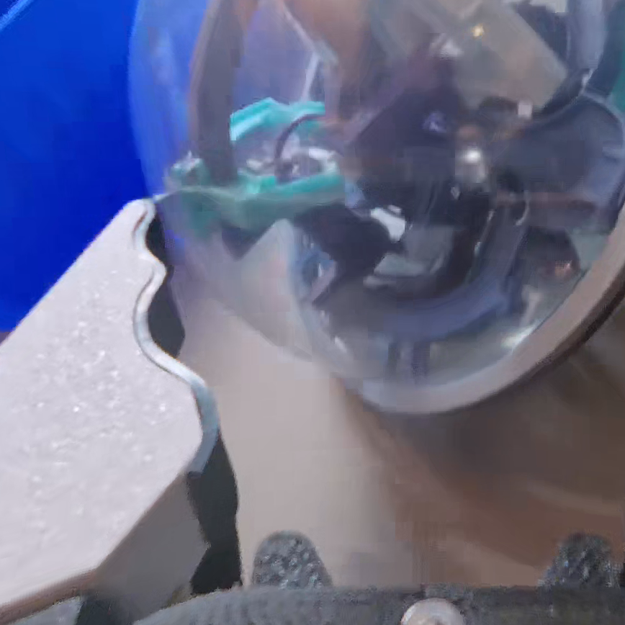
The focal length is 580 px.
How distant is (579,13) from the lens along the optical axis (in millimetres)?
94

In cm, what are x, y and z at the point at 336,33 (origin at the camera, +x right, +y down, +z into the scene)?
(0.6, -5.2, 10.4)

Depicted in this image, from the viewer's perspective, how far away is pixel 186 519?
7.5 cm

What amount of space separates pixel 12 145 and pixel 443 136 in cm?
19.0

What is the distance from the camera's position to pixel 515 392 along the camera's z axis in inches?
7.59

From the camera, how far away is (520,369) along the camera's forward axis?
110 millimetres

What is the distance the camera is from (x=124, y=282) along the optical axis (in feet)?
0.35

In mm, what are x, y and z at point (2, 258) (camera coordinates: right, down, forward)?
(-109, -23, 246)

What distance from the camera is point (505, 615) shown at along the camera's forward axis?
5.3 centimetres

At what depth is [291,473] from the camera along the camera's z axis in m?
0.21

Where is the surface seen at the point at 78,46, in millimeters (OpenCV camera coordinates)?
(-91, -112, 254)

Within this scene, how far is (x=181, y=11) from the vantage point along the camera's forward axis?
0.12 meters

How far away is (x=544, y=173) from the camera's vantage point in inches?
3.90
